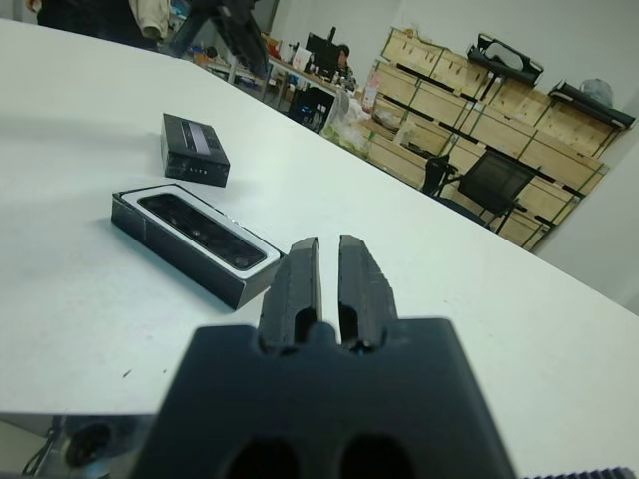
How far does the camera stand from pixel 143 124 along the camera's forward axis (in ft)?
1.136

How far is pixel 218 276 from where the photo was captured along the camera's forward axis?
17.1cm

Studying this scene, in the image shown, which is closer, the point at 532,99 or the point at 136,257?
the point at 136,257

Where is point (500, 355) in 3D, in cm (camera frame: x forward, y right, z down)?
(25.6, 14.8, 8.7)

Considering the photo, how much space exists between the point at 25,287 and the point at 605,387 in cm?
45.6

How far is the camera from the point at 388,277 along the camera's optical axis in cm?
28.7

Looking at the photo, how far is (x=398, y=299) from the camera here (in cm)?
26.1

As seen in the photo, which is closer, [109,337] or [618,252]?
[109,337]

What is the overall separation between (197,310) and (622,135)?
361.9cm

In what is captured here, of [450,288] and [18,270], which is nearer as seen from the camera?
[18,270]

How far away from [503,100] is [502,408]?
3.392m

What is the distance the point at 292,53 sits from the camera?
341.1 cm

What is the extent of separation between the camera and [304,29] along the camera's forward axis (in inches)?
162.86

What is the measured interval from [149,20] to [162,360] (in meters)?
2.181

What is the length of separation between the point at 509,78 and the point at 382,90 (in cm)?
120.9

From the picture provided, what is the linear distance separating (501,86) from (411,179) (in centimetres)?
117.5

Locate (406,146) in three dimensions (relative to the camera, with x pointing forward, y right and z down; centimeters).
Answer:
(317.7, 82.2, -117.7)

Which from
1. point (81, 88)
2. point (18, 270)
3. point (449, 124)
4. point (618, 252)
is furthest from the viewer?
point (449, 124)

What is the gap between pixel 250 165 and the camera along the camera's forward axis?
0.380 meters

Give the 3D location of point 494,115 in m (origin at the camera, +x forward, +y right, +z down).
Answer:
(2.761, 1.539, -1.316)

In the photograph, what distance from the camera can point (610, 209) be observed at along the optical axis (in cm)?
230.0

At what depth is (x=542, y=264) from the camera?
1.928 feet

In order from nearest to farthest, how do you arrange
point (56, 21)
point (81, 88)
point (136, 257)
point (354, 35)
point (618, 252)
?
point (136, 257) → point (81, 88) → point (56, 21) → point (618, 252) → point (354, 35)
